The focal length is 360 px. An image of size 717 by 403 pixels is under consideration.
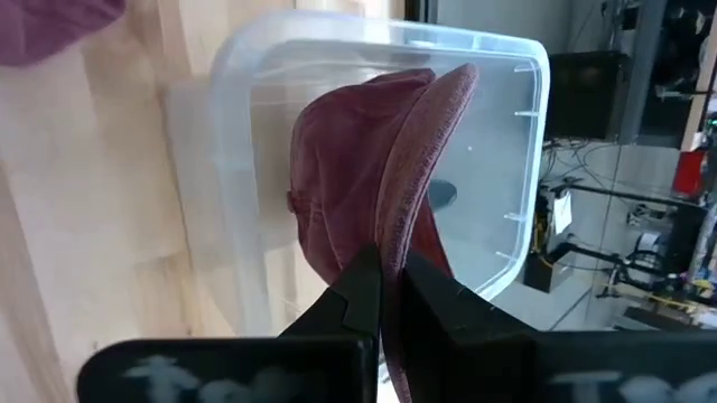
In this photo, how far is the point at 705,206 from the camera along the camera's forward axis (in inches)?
88.47

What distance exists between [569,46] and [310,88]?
10.038 feet

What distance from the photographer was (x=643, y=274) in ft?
8.84

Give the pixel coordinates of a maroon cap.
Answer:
(359, 168)

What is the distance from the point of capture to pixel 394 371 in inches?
3.54

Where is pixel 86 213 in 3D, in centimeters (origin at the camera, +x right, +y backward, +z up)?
(-16.6, -22.2, -0.8)

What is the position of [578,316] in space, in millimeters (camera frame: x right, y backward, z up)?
(2566, -4157, -1332)

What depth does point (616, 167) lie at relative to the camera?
11.811 feet

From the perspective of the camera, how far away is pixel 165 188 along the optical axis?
0.25m

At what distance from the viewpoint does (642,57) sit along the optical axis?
2.16m

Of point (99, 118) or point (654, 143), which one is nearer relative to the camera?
point (99, 118)

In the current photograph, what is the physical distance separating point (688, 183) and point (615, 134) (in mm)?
3653

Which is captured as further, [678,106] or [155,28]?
[678,106]

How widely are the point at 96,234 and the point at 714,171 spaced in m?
6.18

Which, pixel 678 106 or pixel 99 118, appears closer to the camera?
pixel 99 118

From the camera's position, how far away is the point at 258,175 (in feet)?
0.96

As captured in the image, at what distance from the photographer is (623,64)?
2058 millimetres

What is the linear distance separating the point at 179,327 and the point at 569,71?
254.2cm
